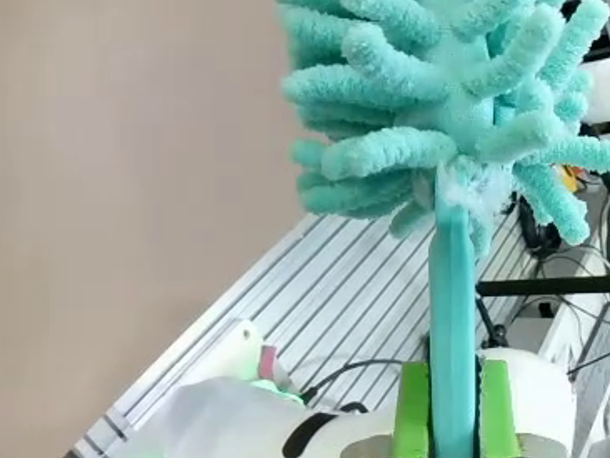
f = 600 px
[request] distance camera point (209, 387)
Measure in inches. Leave out the unit.
[reply] 25.1
[request] How far off is point (372, 335) from whoever took this picture? Measure in inches. Leave out the unit.
[reply] 33.4
[request] Tell me if point (530, 37) is farther away than point (519, 230). Answer yes or no.
[reply] no
[request] Can you tell how far point (17, 372) is from the camera? Measure in inches. Leave out the unit.
[reply] 15.3
[request] Range to point (5, 220)? Measure in inches. Leave out the unit.
[reply] 15.5
